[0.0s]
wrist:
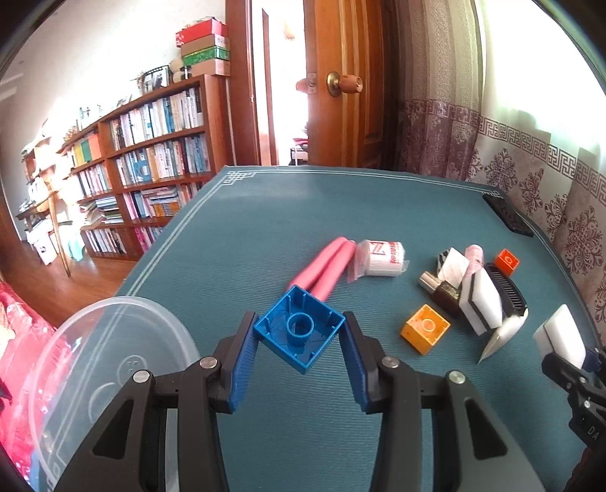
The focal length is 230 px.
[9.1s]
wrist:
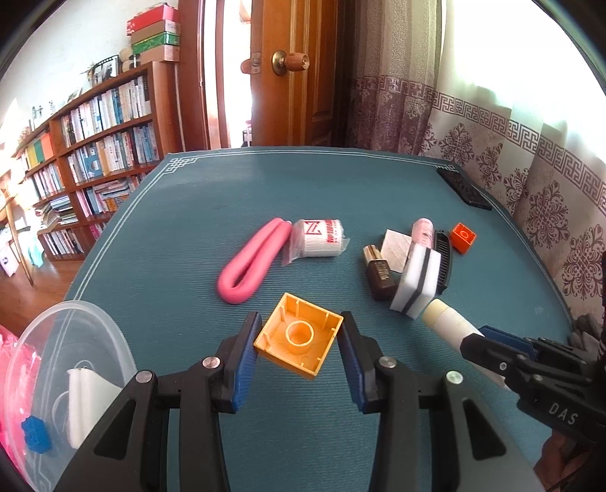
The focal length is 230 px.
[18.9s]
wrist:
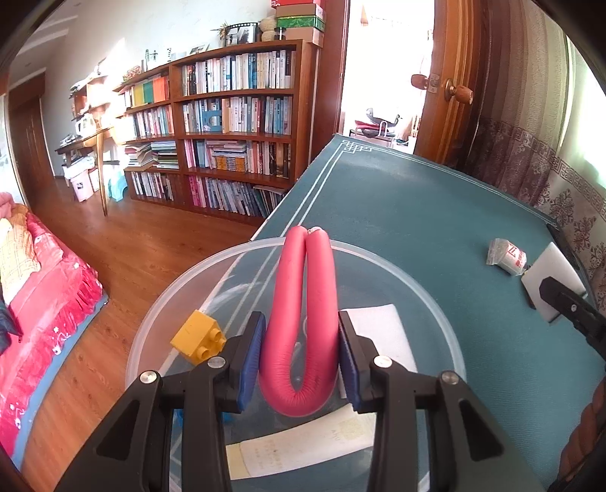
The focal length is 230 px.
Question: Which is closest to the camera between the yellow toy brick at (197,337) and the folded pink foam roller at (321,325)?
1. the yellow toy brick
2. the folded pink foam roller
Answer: 2

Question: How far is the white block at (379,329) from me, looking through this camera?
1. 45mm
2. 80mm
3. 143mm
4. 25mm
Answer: 3

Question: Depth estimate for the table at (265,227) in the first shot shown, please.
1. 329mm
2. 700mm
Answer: 1

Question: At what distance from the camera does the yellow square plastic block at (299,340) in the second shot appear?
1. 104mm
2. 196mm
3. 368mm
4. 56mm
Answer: 1

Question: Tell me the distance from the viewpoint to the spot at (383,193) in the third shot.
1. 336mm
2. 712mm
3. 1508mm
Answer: 1

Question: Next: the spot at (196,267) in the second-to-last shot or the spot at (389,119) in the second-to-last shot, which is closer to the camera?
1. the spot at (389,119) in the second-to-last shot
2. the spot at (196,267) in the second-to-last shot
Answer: 2

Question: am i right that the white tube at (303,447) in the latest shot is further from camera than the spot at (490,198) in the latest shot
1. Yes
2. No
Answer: 2

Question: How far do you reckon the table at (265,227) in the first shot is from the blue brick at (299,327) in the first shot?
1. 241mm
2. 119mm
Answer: 1

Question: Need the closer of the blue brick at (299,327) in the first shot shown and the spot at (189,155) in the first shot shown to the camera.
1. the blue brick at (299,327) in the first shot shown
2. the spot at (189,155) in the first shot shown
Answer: 1

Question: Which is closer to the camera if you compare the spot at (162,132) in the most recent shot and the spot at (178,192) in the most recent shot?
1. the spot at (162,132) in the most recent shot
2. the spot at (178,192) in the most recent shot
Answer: 1

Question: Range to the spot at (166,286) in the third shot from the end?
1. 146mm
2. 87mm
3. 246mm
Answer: 3

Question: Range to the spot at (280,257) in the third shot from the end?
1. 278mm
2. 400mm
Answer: 1

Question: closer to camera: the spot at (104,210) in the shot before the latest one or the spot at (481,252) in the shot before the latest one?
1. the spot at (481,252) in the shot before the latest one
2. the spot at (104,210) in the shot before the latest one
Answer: 1

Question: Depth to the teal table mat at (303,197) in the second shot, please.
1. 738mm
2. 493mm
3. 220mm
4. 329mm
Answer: 4

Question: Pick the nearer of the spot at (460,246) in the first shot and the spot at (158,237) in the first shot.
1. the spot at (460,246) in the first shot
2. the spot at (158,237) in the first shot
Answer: 1

